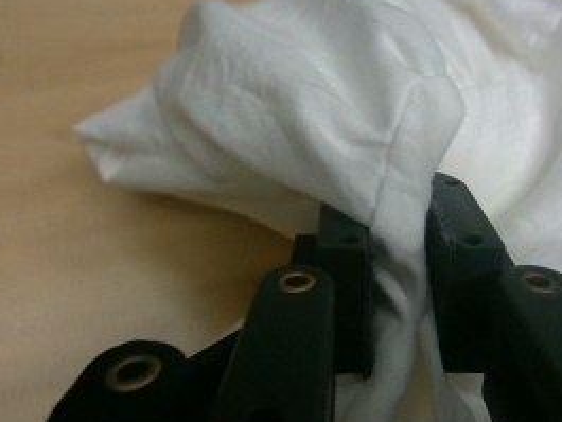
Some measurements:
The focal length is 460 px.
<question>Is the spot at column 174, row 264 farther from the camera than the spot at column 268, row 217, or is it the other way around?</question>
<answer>the spot at column 174, row 264</answer>
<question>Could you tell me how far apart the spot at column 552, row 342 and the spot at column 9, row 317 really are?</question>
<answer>around 15.7 cm</answer>
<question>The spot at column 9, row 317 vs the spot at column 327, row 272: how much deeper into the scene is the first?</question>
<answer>around 7.7 cm</answer>
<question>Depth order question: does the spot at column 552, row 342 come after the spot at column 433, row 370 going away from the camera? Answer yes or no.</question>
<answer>no</answer>
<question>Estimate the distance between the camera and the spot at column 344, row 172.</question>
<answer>around 9.1 cm</answer>
